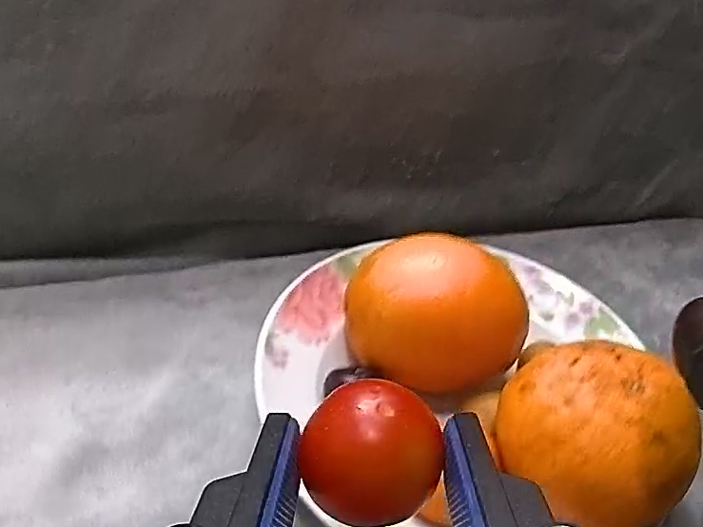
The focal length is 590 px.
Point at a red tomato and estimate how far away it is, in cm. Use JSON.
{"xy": [370, 447], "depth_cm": 10.8}
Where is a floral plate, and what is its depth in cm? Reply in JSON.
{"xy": [301, 340], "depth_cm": 23.7}
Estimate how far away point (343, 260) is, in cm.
27.0
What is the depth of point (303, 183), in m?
0.294
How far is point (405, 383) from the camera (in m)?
0.232
